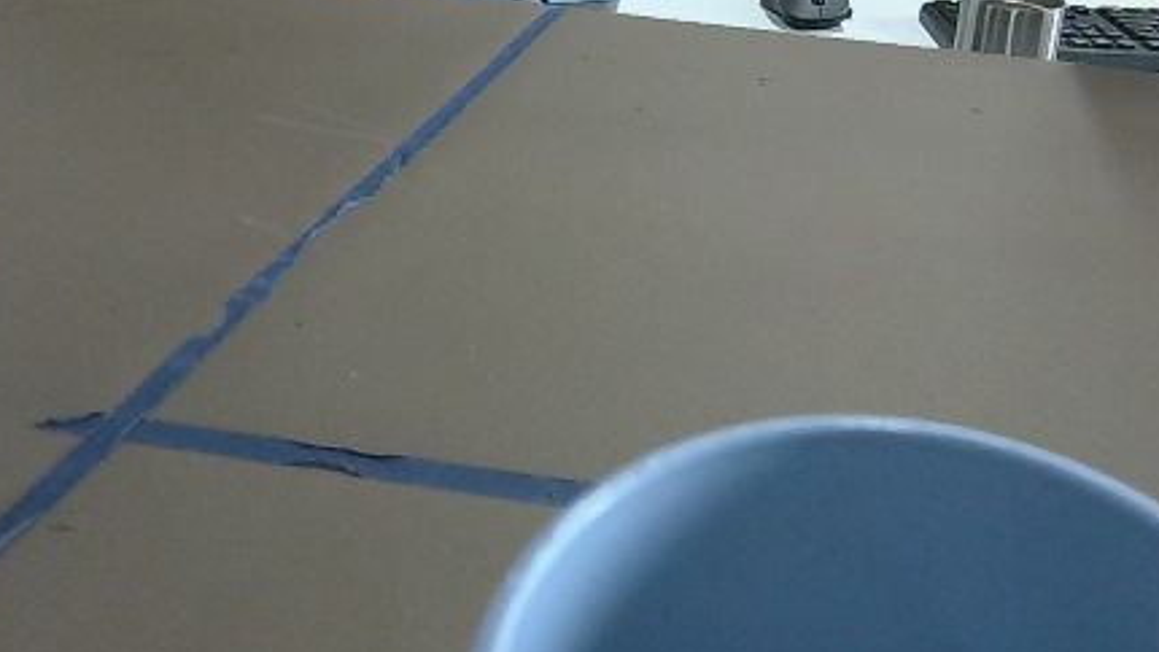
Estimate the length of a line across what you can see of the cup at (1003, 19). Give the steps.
Actual size: about 5.7 cm
Edge pixels: (957, 15), (1059, 25)
Size in pixels = sqrt((1059 - 957)^2 + (25 - 15)^2) = 102 px
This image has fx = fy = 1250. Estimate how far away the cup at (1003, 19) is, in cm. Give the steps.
Depth = focal length * actual size / size in pixels = 1250 * 5.7 / 102 = 69.9 cm
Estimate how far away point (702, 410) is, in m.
0.339
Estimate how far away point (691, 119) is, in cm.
54.2
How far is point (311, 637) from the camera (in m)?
0.254
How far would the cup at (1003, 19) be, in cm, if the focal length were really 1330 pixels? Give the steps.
Depth = focal length * actual size / size in pixels = 1330 * 5.7 / 102 = 74.3 cm
